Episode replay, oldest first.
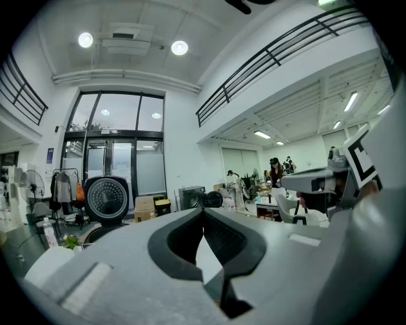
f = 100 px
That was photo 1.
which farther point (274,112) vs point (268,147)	point (268,147)
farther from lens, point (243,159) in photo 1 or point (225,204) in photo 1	point (243,159) in photo 1
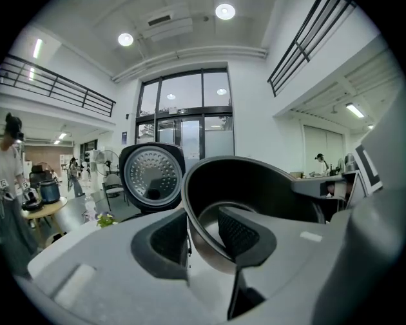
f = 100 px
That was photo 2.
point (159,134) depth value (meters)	3.1
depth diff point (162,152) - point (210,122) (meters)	-2.6
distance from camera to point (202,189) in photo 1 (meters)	2.4
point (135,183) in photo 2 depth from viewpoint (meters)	0.3
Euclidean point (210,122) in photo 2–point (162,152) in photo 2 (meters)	2.9
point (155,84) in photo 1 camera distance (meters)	2.9
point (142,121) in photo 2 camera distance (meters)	3.1
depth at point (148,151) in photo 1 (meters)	2.9
